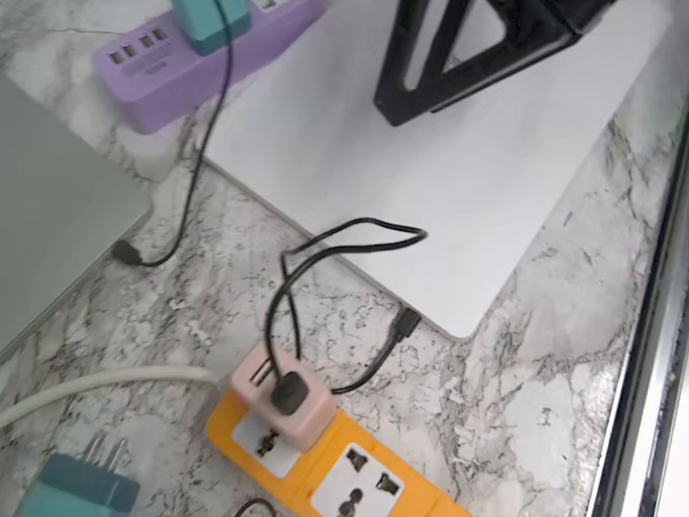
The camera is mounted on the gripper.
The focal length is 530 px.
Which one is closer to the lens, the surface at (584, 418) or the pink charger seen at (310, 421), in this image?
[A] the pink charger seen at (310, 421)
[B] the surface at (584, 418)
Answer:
A
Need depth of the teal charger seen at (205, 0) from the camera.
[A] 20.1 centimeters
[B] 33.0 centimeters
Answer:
B
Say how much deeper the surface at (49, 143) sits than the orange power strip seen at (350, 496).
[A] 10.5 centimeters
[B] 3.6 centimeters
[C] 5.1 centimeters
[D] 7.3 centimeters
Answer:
A
